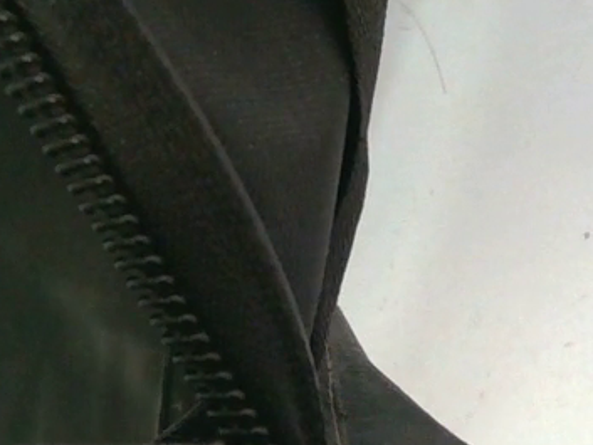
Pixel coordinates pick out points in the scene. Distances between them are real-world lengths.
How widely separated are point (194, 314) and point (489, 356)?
261mm

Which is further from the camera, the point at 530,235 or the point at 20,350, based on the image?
the point at 530,235

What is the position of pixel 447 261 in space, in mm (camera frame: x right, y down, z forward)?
(63, 16, 298)

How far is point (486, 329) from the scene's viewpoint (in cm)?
30.6

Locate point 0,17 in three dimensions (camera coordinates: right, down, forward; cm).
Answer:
(-2.6, -1.8, 6.6)

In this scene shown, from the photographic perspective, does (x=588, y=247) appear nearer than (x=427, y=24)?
No

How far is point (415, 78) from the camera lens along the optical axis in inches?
11.34

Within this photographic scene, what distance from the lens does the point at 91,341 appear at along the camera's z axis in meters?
0.216

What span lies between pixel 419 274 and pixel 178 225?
9.25 inches

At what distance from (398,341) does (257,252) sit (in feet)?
0.753

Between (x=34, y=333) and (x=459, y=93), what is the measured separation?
185mm

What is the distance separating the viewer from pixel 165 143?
70 millimetres

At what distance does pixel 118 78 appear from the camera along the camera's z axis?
0.069 m

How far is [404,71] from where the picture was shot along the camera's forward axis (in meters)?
0.286

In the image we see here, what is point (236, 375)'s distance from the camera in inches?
2.86

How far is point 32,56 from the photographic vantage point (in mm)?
67

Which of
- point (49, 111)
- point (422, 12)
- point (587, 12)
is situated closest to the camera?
point (49, 111)

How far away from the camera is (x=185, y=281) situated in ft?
0.225

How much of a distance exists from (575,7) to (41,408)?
0.260 metres

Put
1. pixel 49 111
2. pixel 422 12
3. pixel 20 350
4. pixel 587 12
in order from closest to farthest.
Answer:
pixel 49 111 < pixel 20 350 < pixel 422 12 < pixel 587 12

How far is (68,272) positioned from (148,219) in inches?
6.13

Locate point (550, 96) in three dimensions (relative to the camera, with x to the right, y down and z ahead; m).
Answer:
(0.108, -0.054, 0.306)
